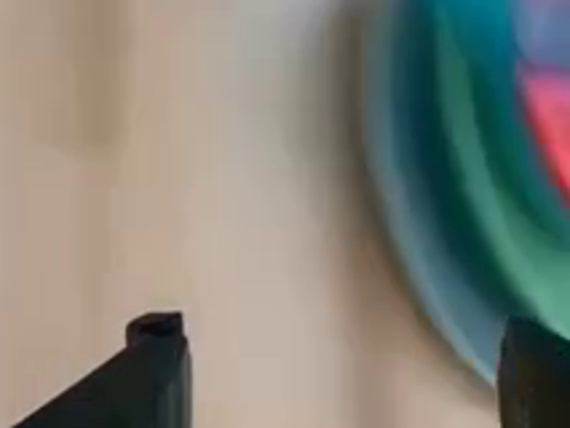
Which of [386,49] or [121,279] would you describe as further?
[386,49]

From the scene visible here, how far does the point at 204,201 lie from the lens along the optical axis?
325 mm

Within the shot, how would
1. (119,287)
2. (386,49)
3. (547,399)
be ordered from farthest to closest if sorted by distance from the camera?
1. (386,49)
2. (119,287)
3. (547,399)

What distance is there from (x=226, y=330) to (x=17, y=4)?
5.34 inches

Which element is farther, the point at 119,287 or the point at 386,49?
the point at 386,49

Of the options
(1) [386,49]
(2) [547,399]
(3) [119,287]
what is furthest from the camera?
(1) [386,49]

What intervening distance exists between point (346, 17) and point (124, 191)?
0.160 meters

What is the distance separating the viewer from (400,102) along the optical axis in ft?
1.268

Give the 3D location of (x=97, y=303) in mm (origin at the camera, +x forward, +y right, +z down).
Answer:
(285, -62, 29)

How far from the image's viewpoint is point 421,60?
0.392 metres

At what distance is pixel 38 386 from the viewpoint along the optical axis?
0.266 meters

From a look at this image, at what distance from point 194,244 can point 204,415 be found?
0.061m

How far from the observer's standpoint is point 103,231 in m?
0.292

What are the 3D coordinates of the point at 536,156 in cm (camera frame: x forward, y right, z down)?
(39.5, 11.4, -2.6)

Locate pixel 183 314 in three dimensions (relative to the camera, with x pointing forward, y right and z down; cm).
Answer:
(30.8, -3.6, 3.6)

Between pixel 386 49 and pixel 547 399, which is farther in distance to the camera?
pixel 386 49

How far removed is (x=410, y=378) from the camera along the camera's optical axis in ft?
1.268

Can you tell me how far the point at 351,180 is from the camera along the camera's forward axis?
1.262ft

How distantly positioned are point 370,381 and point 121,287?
0.413ft

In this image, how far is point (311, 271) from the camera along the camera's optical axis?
356 mm

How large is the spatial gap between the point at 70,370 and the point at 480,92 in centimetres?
21.8

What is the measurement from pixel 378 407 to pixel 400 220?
0.263ft

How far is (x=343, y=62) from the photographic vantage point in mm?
398
